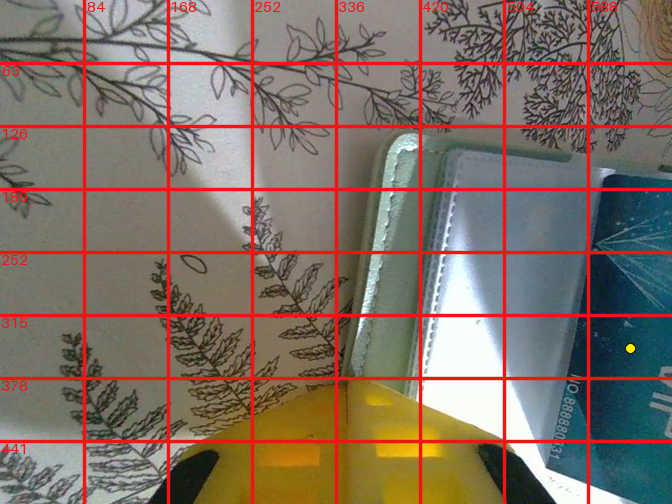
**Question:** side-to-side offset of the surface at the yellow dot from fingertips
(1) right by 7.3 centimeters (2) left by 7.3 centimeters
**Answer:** (1) right by 7.3 centimeters

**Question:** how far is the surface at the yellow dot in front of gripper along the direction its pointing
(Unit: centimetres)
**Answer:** 1.4 centimeters

